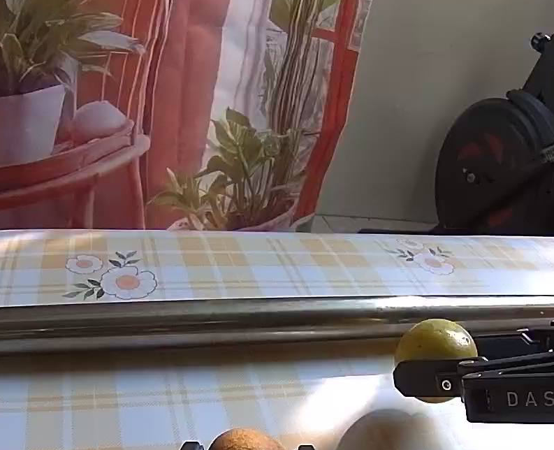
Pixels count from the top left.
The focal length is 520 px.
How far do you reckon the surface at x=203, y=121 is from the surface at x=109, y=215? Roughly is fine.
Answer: 204 mm
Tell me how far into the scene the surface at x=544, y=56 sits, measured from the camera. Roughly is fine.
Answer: 1124 mm
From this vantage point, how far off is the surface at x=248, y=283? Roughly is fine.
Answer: 371 mm
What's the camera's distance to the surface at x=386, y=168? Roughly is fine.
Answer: 1538 mm
